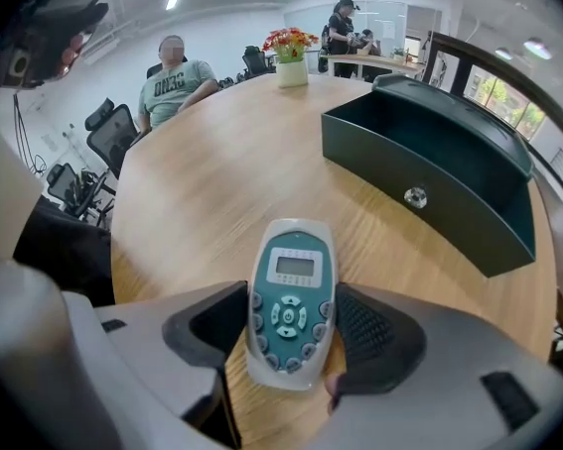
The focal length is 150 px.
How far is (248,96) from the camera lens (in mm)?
376

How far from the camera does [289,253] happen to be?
9.7 centimetres

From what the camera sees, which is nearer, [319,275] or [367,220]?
[319,275]

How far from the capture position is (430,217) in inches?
3.95

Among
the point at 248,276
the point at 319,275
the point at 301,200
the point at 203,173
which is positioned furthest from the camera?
the point at 203,173

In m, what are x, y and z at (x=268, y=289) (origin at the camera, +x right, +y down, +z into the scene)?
(-0.008, 0.040, 0.089)

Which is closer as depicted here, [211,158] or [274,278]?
[274,278]

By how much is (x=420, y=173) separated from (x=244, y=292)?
15.7 centimetres

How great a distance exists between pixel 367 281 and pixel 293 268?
0.210ft

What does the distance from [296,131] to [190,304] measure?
25.7cm

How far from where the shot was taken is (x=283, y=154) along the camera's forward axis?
194mm

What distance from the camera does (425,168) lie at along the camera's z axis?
80mm

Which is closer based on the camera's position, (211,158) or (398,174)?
(398,174)

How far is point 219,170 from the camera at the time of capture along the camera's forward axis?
7.96 inches

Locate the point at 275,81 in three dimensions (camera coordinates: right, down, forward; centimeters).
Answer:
(-3.4, -56.2, 43.9)

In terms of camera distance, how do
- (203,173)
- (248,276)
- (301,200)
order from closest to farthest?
(248,276), (301,200), (203,173)

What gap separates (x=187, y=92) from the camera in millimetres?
724

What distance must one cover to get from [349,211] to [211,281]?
146 mm

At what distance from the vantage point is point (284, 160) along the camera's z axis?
0.615ft

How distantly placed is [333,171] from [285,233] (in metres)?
0.11

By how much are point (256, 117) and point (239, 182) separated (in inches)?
7.87

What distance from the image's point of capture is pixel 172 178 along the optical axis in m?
0.22

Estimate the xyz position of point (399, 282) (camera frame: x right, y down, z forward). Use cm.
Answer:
(9.5, 4.9, 9.8)
